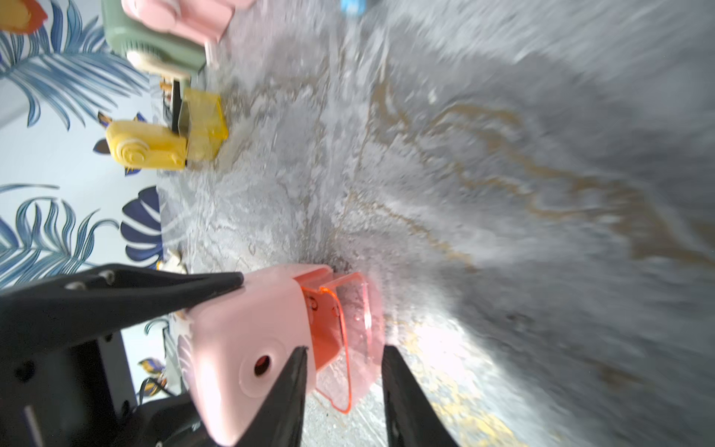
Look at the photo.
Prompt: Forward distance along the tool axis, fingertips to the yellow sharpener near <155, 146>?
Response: 27.8 cm.

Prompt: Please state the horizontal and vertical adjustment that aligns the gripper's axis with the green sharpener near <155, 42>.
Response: Left 19.3 cm; up 12.3 cm.

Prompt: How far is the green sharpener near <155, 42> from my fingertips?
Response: 32.6 cm.

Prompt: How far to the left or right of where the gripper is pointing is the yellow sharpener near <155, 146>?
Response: Left 26.1 cm.

